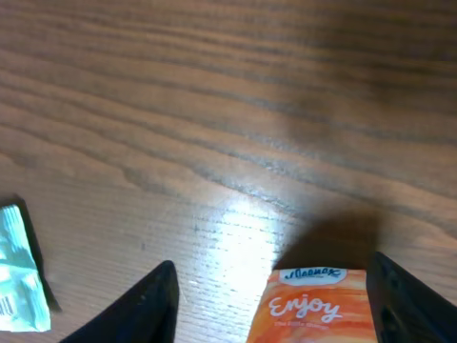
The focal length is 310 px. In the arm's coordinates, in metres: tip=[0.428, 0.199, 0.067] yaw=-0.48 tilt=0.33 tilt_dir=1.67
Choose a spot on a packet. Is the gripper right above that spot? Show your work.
Packet: pixel (5, 301)
Going straight down, the gripper lands at: (292, 214)
Error right in the image ≈ -0.181 m
Error up in the image ≈ -0.065 m
Image right, in the arm's axes = (cos(yaw), sin(yaw)) = (cos(-0.48), sin(-0.48)) = (0.887, -0.462)
Image up, in the arm's axes = (-sin(yaw), cos(yaw)) = (0.462, 0.887)
Move = error right · image right + error up · image up = -0.181 · (0.887, -0.462) + (-0.065) · (0.462, 0.887) = (-0.191, 0.026) m
New position = tip + move = (0.428, 0.199) + (-0.191, 0.026) = (0.237, 0.225) m
Length of the move = √((-0.191)² + 0.026²) = 0.193 m
Lined up (within 0.02 m)? 0.193 ≥ 0.02, so no
